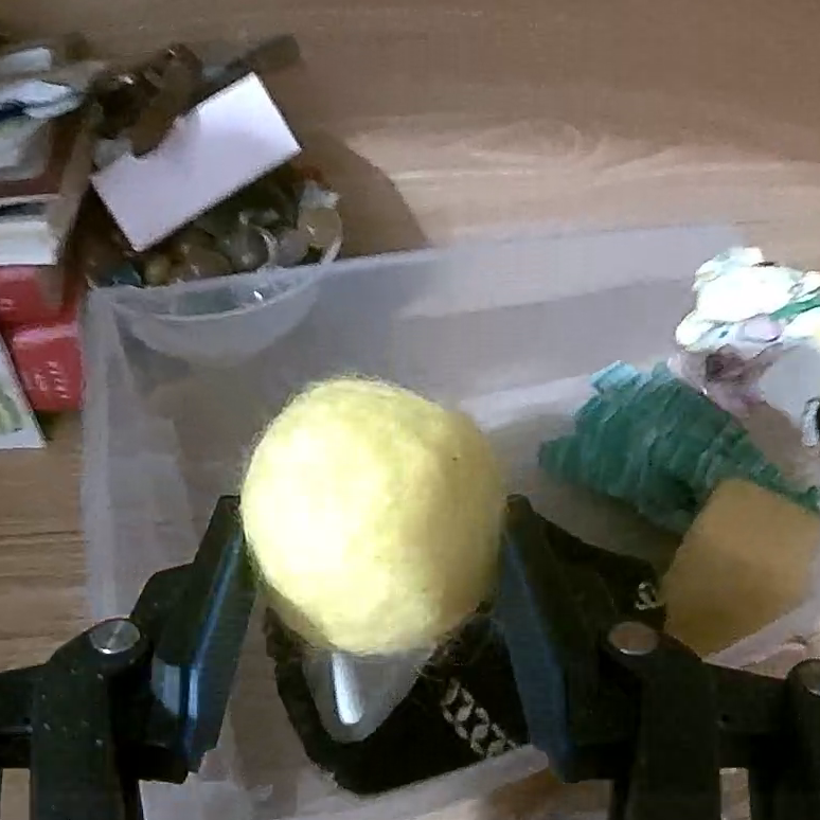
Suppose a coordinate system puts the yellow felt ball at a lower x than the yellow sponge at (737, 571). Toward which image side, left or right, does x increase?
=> right
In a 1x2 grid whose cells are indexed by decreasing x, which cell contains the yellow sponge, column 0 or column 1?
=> column 0
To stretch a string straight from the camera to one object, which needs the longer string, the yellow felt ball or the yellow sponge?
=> the yellow sponge
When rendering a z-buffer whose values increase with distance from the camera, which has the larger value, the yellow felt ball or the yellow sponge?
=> the yellow sponge
